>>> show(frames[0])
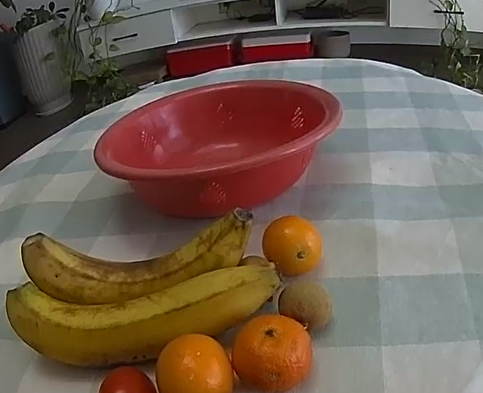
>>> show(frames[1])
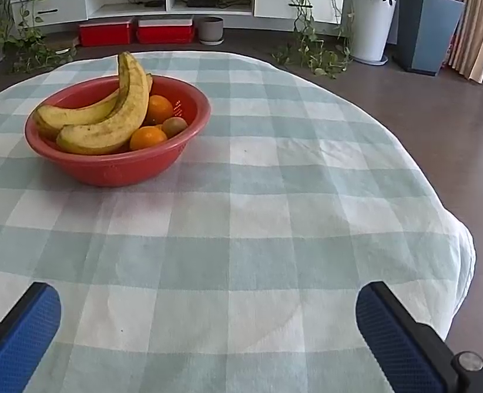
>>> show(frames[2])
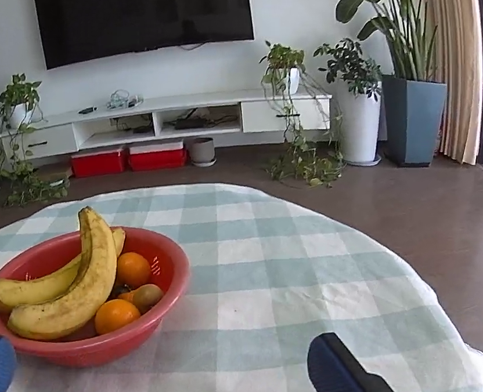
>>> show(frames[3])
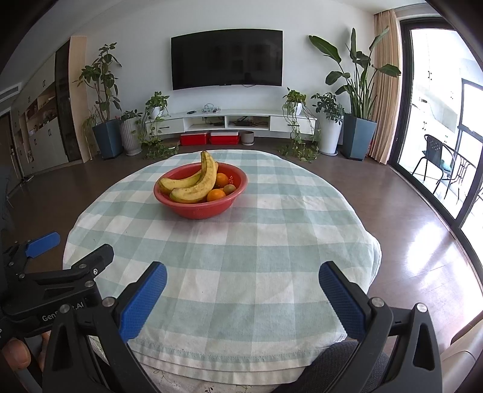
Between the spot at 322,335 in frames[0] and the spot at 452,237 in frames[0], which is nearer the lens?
The spot at 322,335 in frames[0]
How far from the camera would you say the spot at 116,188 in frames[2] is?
About 194.0 centimetres
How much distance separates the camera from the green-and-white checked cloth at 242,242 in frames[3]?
About 31.2 centimetres
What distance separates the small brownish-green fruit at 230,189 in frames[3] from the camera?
About 35.6 centimetres
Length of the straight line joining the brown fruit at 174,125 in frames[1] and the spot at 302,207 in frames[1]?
About 14.5 centimetres
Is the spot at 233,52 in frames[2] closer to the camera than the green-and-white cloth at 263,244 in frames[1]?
Nope
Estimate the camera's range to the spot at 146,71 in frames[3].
About 165.6 centimetres
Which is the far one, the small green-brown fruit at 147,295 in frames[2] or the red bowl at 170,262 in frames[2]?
The red bowl
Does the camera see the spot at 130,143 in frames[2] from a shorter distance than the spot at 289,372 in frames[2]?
Nope
